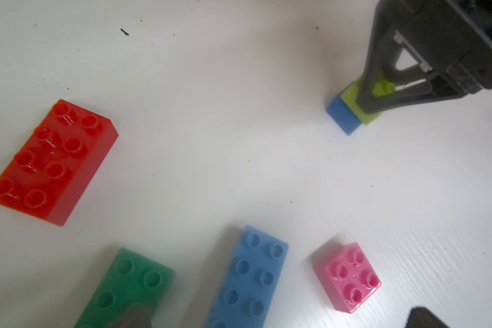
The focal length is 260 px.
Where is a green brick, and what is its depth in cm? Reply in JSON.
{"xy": [135, 283], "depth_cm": 13.9}
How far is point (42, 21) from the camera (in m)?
0.191
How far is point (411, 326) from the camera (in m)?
0.092
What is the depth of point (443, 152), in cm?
26.4
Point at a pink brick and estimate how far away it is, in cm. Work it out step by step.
Pixel: (347, 276)
Edges: (326, 292), (370, 265)
Span in the image = sqrt((370 - 326)^2 + (292 - 265)^2) = 52 px
Actual span: about 3.5 cm
Distance = focal length * actual span / span in the image = 260 * 3.5 / 52 = 17.5 cm
